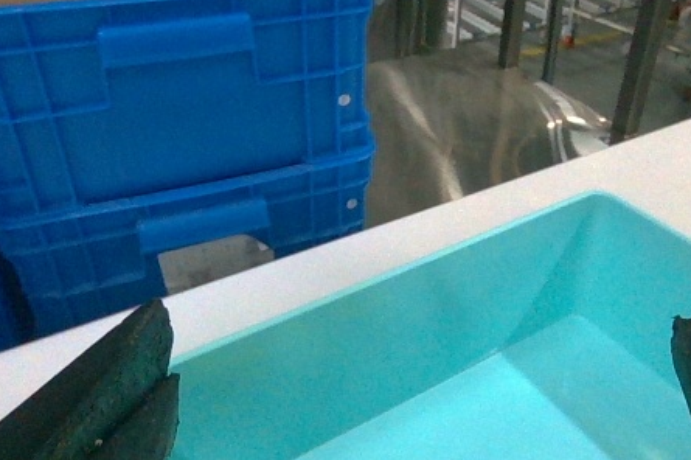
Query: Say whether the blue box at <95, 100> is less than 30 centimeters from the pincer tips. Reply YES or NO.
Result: NO
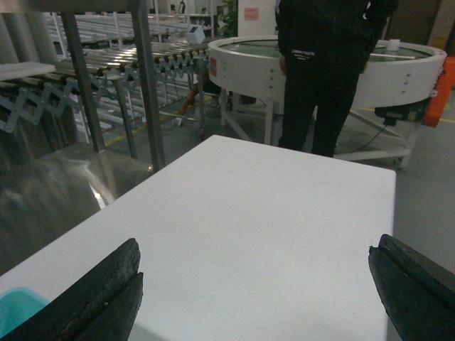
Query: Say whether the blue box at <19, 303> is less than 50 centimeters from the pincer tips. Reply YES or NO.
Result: YES
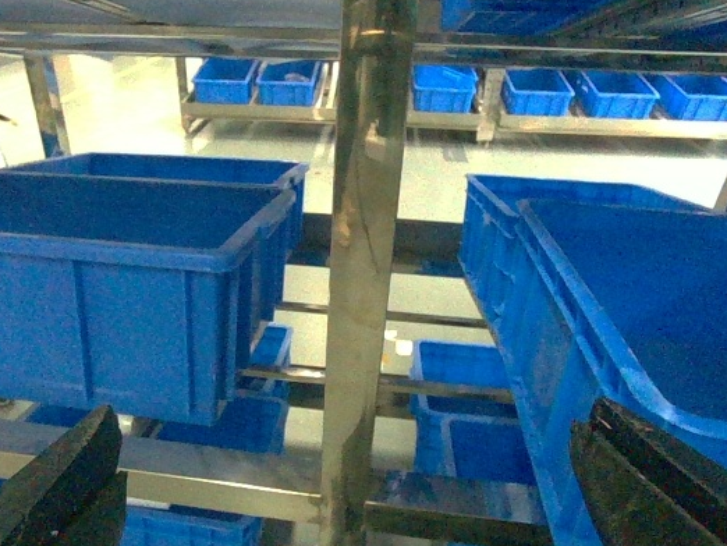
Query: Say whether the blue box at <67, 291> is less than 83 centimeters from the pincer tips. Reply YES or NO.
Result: YES
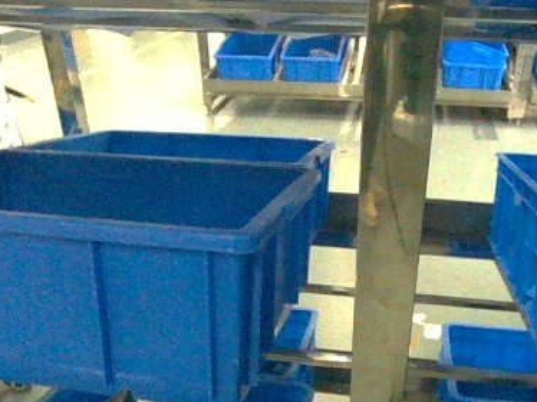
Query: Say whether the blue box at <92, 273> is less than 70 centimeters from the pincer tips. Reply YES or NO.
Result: YES
